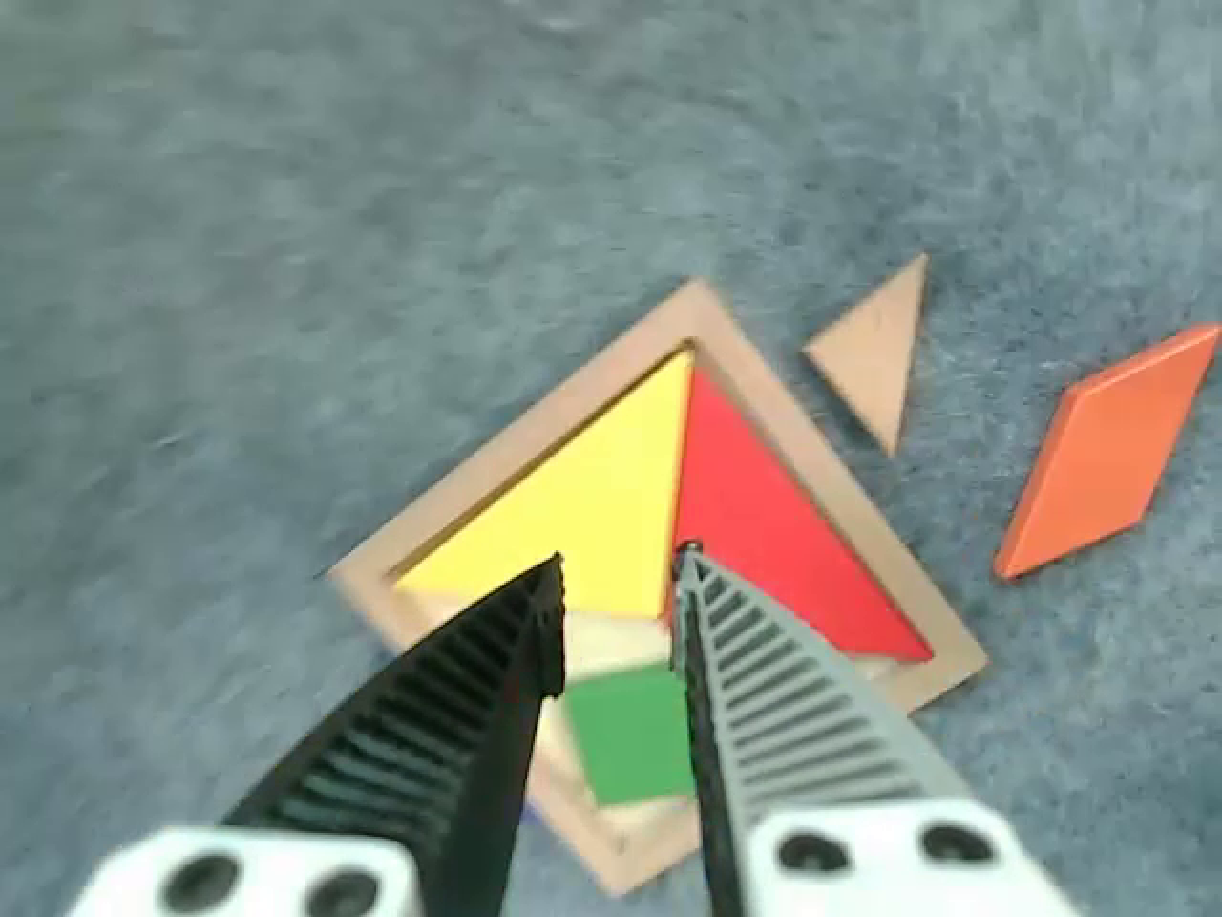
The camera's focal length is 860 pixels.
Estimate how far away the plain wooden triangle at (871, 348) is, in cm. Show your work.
True span: about 2.3 cm
Opposite edges: (812, 338), (912, 355)
Apparent span = sqrt((912 - 812)^2 + (355 - 338)^2) = 101 px
Depth = focal length * true span / apparent span = 860 * 2.3 / 101 = 19.6 cm
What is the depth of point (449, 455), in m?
0.22
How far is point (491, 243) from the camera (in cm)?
20.8
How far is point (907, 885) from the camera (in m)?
0.07
